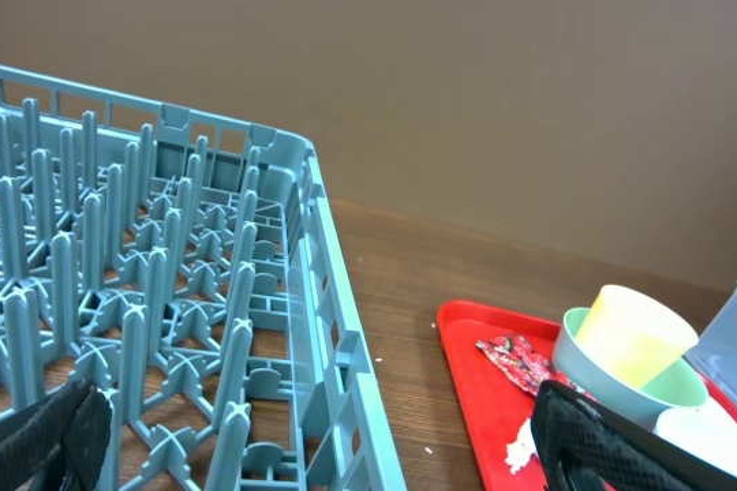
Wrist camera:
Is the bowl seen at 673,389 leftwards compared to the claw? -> No
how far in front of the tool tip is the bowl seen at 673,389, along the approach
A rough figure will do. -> About 21 cm, forward only.
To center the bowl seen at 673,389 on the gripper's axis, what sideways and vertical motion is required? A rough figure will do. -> Shift 30 cm to the right and 20 cm down.
